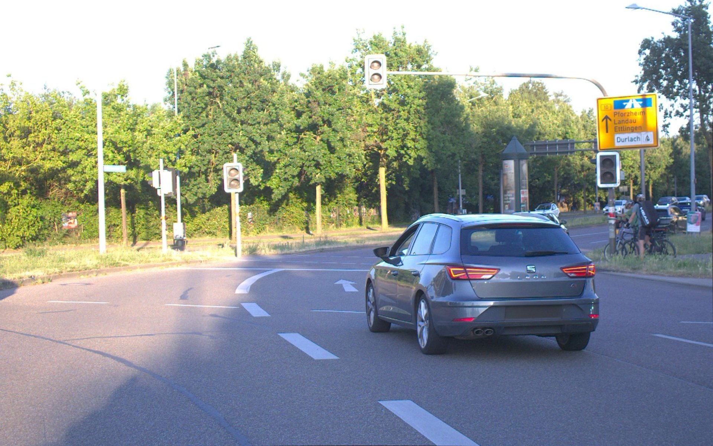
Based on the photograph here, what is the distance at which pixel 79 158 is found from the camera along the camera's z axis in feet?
202

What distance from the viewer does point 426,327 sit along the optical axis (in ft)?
43.3

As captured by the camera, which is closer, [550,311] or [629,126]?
[550,311]

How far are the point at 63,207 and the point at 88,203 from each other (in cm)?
313

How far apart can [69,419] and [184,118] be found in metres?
54.2

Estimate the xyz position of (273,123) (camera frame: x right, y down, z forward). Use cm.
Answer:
(-433, -505, 6835)

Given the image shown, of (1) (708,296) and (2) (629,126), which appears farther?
(2) (629,126)

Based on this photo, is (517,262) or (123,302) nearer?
(517,262)

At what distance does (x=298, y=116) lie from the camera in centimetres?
6871

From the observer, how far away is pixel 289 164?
7899cm

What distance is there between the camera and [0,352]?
1351 cm

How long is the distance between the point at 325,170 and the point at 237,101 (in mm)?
9572

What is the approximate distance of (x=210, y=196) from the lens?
249ft

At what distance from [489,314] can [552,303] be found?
23.9 inches

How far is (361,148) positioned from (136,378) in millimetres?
68136

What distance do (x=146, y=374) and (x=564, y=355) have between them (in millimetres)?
4203

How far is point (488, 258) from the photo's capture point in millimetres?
11939

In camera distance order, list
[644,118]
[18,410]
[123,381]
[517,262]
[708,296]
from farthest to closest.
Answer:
[644,118] → [708,296] → [517,262] → [123,381] → [18,410]

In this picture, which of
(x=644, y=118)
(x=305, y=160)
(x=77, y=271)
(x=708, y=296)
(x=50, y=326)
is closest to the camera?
(x=50, y=326)

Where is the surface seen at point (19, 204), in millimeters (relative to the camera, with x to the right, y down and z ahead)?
(-16157, -677, 61397)

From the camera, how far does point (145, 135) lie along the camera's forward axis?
58370 millimetres

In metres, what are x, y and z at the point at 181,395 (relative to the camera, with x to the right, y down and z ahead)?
(-1.38, 1.41, 10.20)

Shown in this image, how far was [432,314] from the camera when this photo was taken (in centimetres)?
1288
